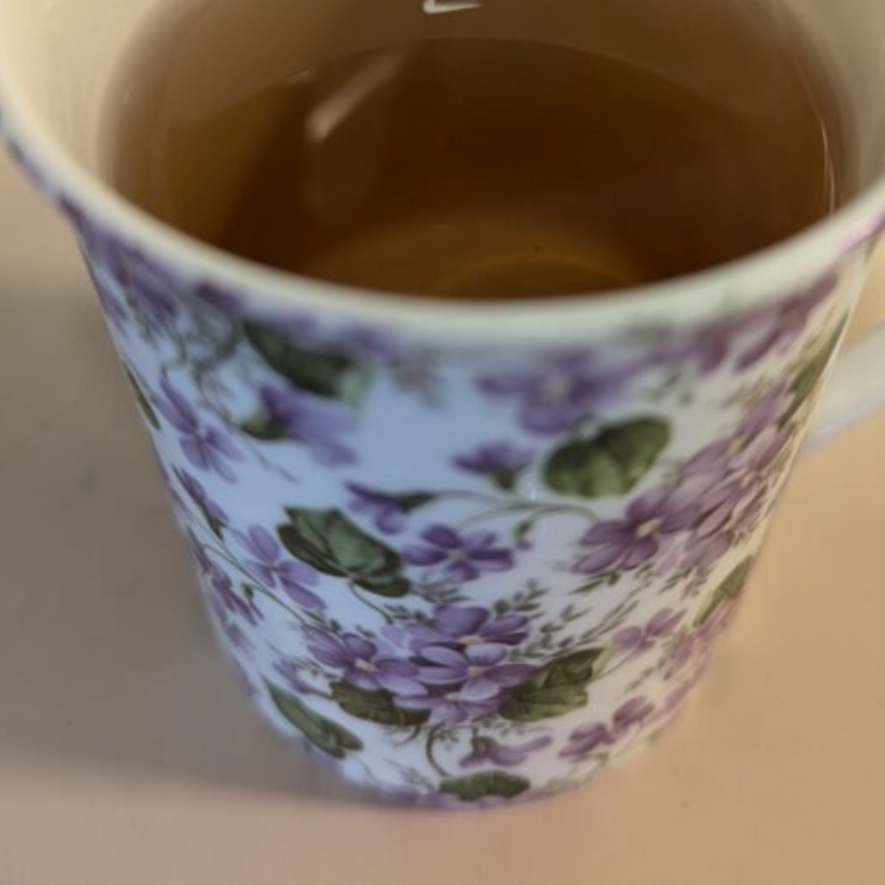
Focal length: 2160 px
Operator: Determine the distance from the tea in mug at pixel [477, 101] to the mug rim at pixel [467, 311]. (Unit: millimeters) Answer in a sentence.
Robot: The actual distance between the tea in mug at pixel [477, 101] and the mug rim at pixel [467, 311] is close to 95 millimeters.
